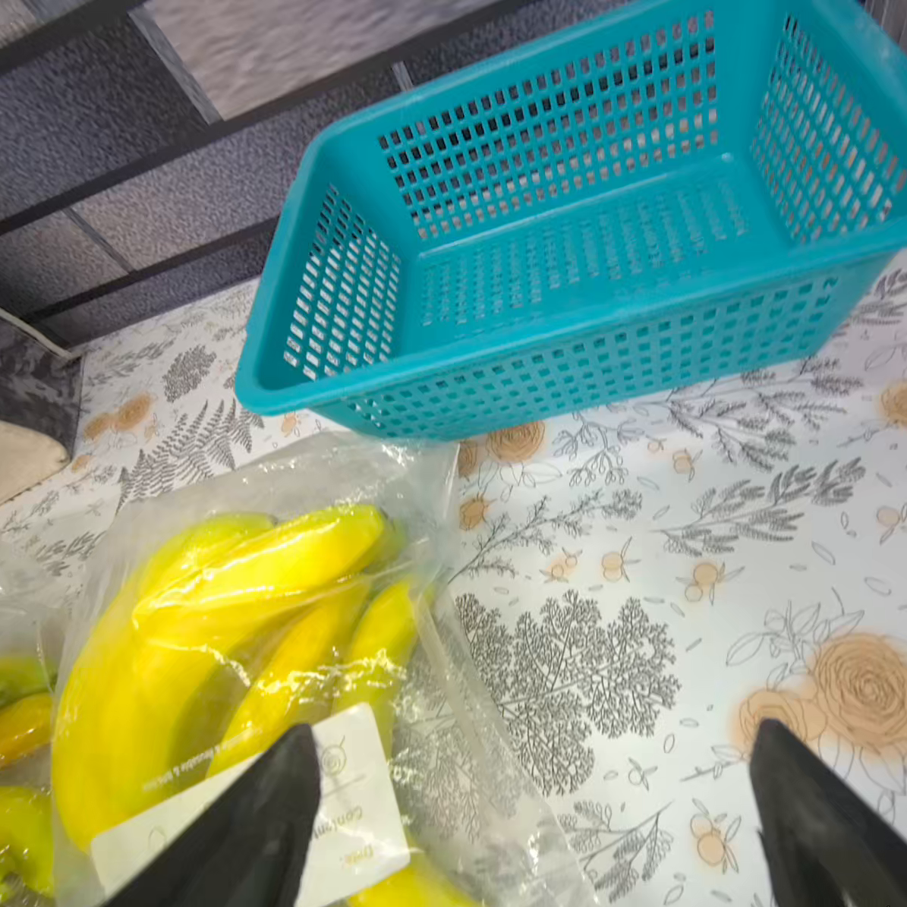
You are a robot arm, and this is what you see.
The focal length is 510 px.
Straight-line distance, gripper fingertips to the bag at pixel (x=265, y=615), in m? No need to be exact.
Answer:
0.18 metres
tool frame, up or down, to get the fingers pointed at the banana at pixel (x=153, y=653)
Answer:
down
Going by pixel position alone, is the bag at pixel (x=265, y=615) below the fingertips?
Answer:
no
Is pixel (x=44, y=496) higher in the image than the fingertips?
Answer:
yes
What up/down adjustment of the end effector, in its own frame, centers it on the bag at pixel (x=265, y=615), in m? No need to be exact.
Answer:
down: 0.08 metres
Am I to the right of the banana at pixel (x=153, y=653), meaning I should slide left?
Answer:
yes
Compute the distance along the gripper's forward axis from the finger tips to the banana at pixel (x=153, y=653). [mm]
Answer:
98 millimetres
